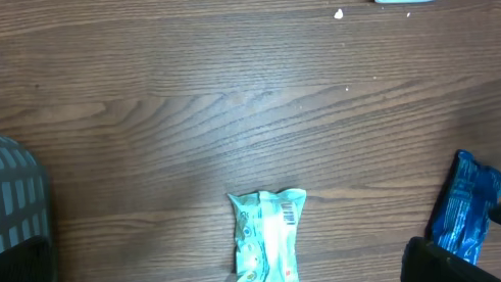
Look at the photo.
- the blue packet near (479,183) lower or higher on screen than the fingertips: Higher.
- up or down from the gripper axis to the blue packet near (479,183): Down.
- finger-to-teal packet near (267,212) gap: 10 inches.
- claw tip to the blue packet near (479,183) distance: 17 inches.
